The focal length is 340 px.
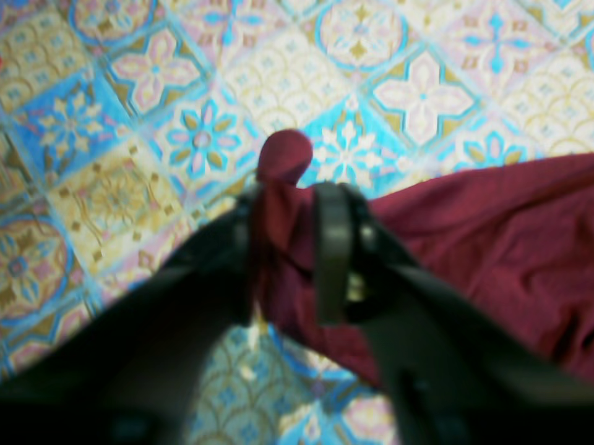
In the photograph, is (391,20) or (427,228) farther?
(391,20)

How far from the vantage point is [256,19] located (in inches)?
12.77

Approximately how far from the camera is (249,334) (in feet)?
0.81

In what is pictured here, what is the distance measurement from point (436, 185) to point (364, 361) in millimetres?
139

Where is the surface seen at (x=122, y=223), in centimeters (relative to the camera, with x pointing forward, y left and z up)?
(27.7, 14.3, -0.1)

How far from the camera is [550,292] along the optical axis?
0.23 meters

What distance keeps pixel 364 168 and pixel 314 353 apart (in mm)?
150

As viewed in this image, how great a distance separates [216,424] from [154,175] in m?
0.20

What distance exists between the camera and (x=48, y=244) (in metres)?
0.28

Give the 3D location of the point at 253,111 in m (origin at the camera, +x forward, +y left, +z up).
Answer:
(0.297, 0.038, 0.098)

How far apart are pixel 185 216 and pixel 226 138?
7.6cm

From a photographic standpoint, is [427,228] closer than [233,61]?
Yes

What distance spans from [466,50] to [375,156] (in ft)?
0.44

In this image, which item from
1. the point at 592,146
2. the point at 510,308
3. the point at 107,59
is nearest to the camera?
the point at 510,308

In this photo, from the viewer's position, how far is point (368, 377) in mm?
231

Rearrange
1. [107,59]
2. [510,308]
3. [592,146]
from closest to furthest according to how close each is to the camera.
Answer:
[510,308] → [592,146] → [107,59]

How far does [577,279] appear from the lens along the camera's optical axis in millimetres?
240

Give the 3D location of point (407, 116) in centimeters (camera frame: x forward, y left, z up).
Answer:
(28.7, -9.5, 9.1)

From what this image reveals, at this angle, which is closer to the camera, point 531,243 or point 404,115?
point 531,243

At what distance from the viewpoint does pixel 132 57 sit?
0.32m

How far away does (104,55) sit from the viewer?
32.3 cm

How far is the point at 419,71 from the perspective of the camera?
29.8 centimetres

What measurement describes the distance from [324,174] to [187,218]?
117 mm
